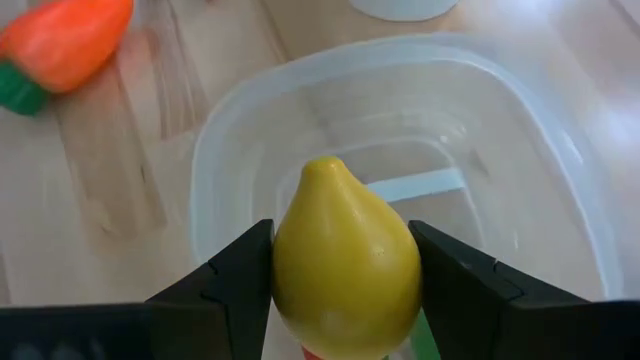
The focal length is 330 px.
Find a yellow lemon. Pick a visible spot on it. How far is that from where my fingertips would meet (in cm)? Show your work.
Where the fingertips would meet: pixel (349, 234), depth ≈ 10.9 cm
Yellow lemon: pixel (344, 265), depth ≈ 7.9 cm
Ahead = object depth − fingertip depth = 7.9 − 10.9 = -3.0 cm
Right of the fingertips ≈ -0.4 cm
Down from the fingertips ≈ 0.2 cm
Straight-line distance = √(ahead² + right² + down²) = √((-3.0)² + (-0.4)² + 0.2²) = 3.0 cm
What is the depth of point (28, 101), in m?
0.177
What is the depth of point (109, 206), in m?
0.179
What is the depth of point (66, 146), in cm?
18.7
